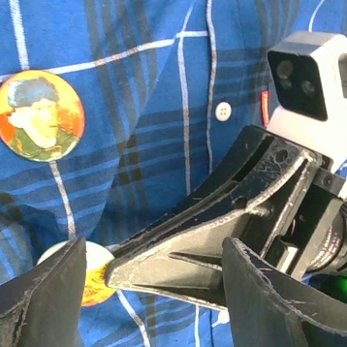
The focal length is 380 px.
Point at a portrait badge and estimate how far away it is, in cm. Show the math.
Pixel: (39, 114)
Edge pixels: (38, 70), (38, 161)
Size in the image = 161 − 70 = 91 px
Physical size ≈ 4.2 cm
Depth = focal length × physical size / size in the image = 380 × 4.2 / 91 = 17.5 cm
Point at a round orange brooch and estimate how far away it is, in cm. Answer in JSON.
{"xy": [98, 285], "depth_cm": 19.4}
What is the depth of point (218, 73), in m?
0.238
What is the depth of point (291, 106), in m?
0.223
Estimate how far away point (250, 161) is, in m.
0.218
